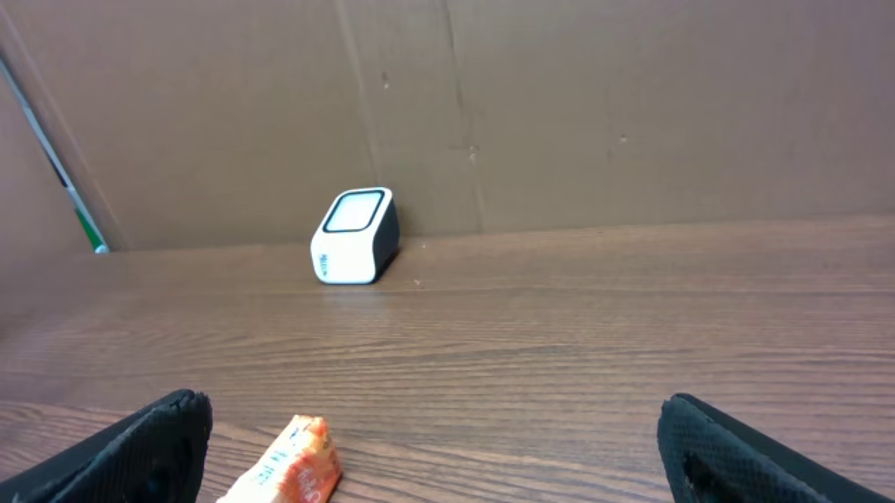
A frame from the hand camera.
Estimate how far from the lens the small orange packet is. I'd estimate 27.2 cm.
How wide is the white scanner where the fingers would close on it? Maybe 11.4 cm.
